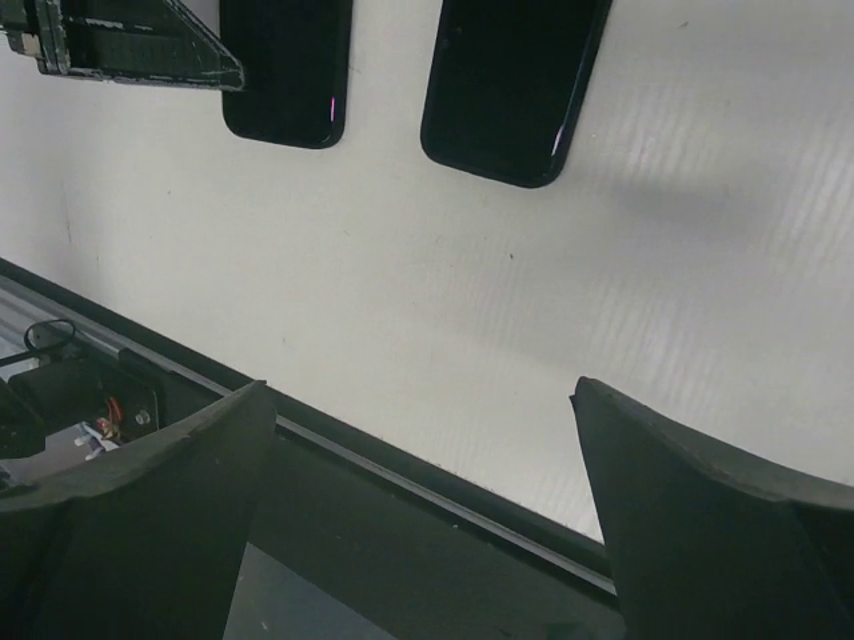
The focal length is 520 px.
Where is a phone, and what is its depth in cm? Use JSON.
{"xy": [511, 59], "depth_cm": 23.4}
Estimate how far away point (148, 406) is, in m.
0.470
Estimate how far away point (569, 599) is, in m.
0.314
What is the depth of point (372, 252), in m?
0.314
